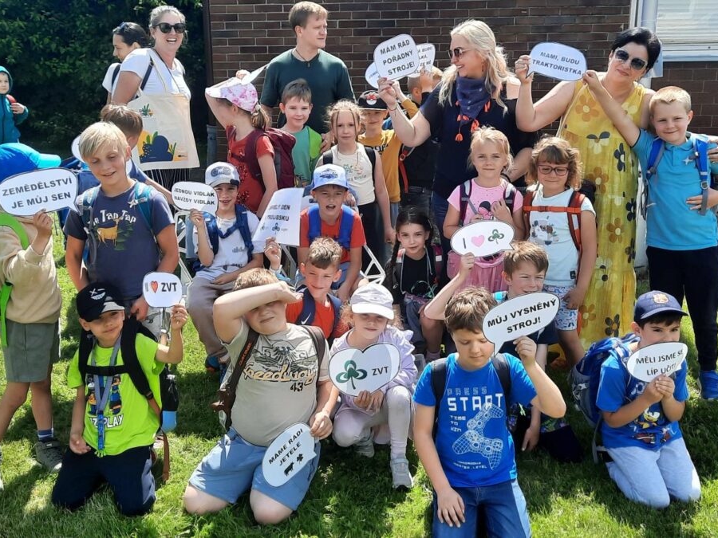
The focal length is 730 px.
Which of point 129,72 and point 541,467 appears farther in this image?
point 129,72

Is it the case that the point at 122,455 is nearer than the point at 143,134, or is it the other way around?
the point at 122,455

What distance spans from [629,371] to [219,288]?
2579 mm

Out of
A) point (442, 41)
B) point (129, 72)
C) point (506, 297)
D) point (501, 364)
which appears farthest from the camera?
point (442, 41)

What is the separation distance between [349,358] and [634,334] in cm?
154

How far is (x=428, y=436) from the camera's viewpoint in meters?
3.28

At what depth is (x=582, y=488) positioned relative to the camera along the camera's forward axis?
3727mm

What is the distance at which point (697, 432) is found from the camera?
414 centimetres

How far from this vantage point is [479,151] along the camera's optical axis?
4.34m

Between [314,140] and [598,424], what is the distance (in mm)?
2955

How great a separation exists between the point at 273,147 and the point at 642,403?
2.95 m

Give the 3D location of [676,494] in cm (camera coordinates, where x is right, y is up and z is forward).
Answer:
(155, -111, 360)

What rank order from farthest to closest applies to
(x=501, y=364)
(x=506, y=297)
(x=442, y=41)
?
(x=442, y=41)
(x=506, y=297)
(x=501, y=364)

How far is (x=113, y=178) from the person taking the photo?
3724mm

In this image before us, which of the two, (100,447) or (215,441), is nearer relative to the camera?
(100,447)

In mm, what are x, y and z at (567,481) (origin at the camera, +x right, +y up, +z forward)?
(1075, -1099, 3776)

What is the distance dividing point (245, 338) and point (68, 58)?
10506 millimetres

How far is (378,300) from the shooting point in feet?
12.2

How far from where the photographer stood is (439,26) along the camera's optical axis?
8187mm

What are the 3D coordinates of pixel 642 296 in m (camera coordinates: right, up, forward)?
(1.44, -0.14, 3.72)

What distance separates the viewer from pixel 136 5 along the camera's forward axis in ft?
39.4

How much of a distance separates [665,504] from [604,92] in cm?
231

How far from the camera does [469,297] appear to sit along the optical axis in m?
3.22
